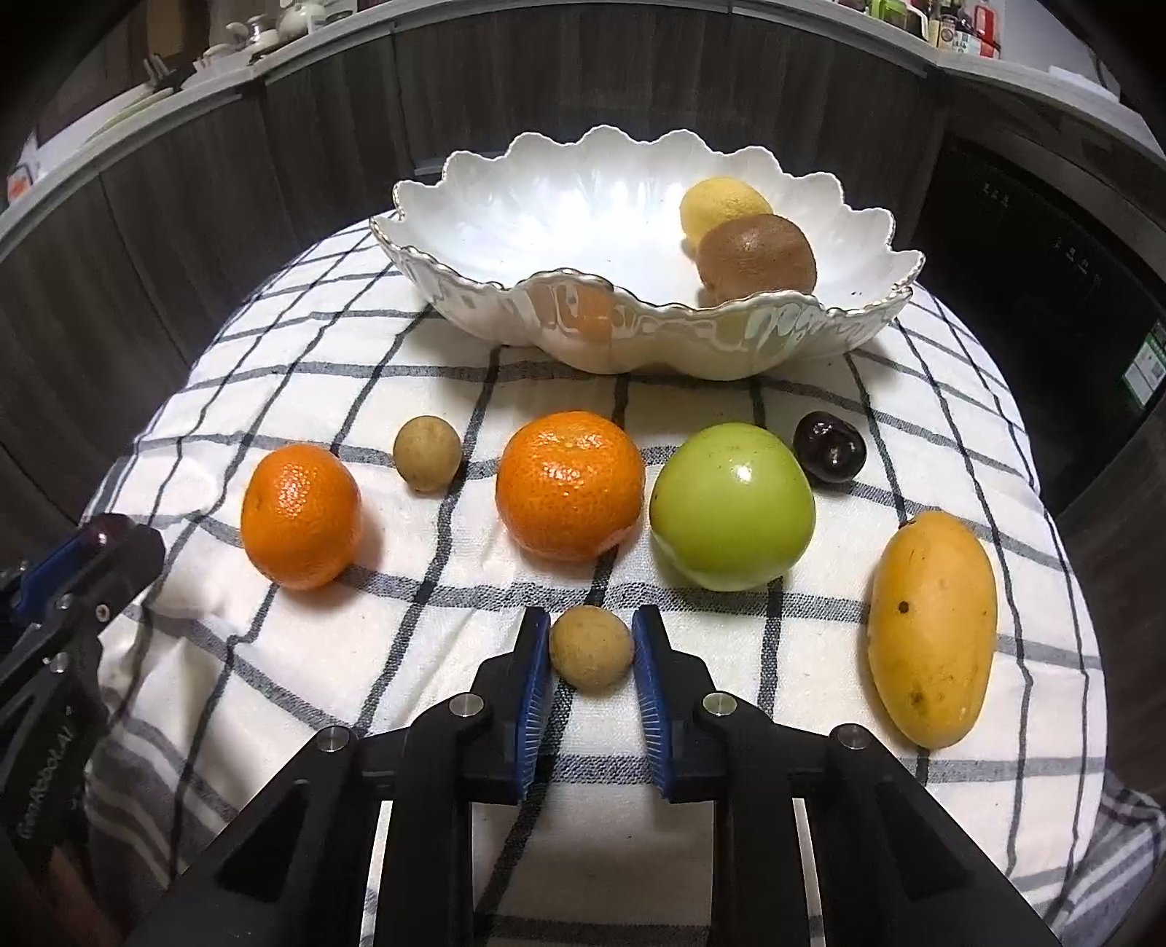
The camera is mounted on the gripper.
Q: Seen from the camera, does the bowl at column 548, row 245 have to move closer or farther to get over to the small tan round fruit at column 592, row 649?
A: closer
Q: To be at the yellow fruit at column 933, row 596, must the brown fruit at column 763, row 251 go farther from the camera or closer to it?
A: closer
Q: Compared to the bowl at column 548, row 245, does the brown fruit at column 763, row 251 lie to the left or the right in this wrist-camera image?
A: right
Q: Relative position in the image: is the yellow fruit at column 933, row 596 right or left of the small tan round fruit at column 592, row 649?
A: right
